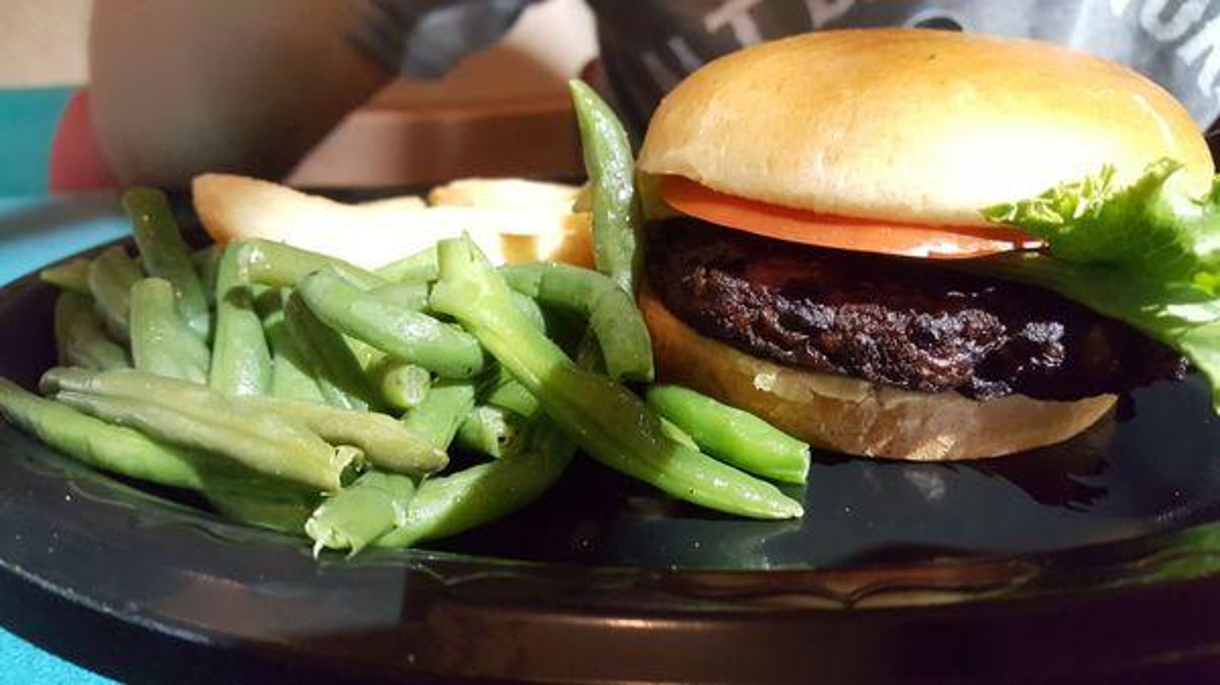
The object referred to as the burger patty @ x=895, y=320 is roughly 0.104 metres long.
For the tomato slice @ x=840, y=226 versus the glossy bun crust @ x=916, y=122, the larger object is the glossy bun crust.
The distance of the bottom bun @ x=861, y=403 from the glossy bun crust @ x=916, y=122 is about 0.055 metres.
The breadth of the burger @ x=918, y=236 is about 0.110 metres.
Taking depth into account, the burger patty @ x=895, y=320 and the burger @ x=918, y=236 are 0.016 metres apart.
